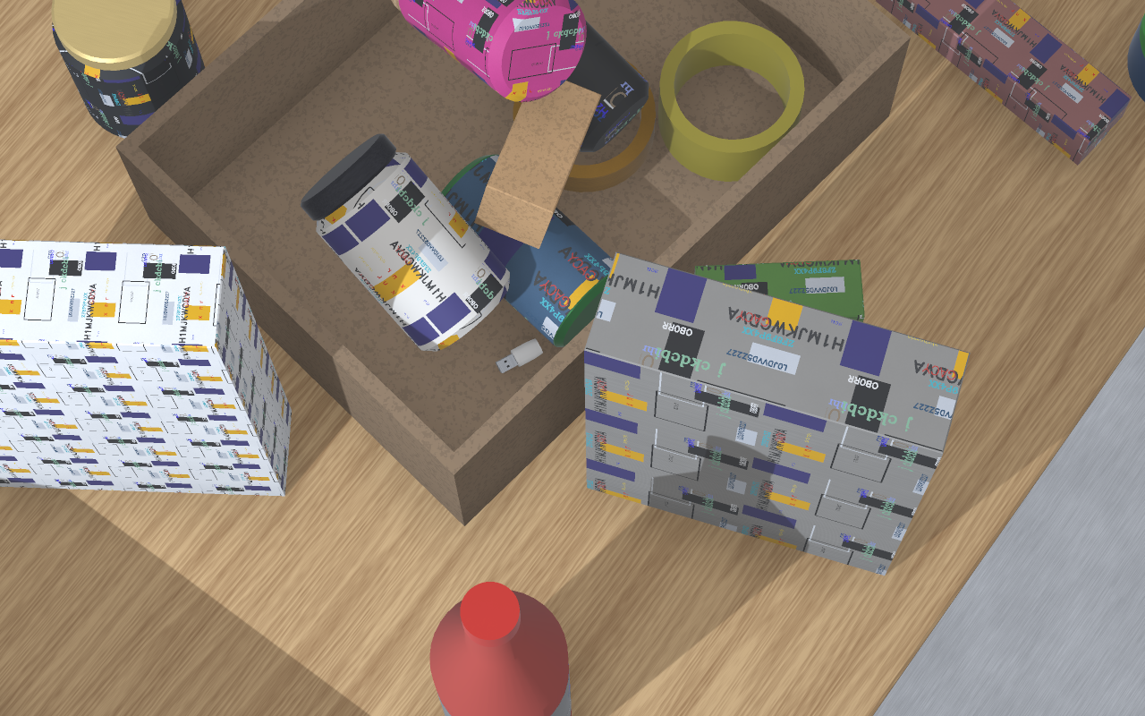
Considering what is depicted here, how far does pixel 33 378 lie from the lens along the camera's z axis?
132.8cm

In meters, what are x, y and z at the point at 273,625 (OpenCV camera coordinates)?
(-0.188, 0.168, 1.519)

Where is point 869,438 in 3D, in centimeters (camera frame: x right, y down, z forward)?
(15.8, 4.3, 127.9)

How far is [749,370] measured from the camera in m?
1.280

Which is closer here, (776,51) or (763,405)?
(763,405)

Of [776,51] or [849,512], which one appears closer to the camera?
[849,512]

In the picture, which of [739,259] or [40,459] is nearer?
[40,459]

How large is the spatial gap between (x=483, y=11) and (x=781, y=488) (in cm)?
33.6

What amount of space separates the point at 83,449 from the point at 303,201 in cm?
20.1

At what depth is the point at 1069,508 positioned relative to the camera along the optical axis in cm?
221.5

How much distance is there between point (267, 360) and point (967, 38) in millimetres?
517

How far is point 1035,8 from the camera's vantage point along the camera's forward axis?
165.0 cm

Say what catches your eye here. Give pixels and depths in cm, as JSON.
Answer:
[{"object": "jar", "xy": [406, 243], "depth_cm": 146.7}]

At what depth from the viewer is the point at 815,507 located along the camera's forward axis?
56.23 inches

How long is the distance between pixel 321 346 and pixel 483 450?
117 mm

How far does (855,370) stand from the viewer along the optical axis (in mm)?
1280

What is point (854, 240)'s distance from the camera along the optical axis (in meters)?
1.598

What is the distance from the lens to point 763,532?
1515 mm
